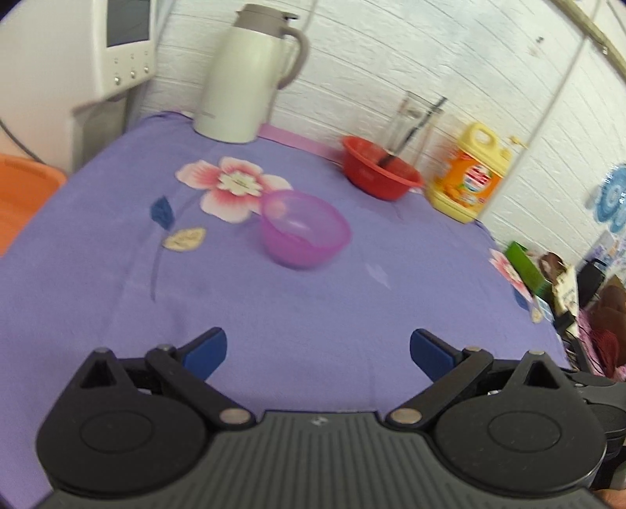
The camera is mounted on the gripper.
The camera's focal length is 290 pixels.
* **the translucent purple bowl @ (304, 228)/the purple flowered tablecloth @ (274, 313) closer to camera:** The purple flowered tablecloth.
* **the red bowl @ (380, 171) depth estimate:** 18.6 inches.
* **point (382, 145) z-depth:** 19.4 inches.
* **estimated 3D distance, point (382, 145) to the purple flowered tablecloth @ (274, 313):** 15.2 inches.
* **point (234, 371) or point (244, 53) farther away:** Point (244, 53).
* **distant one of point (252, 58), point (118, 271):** Point (252, 58).
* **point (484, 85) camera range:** 20.8 inches.
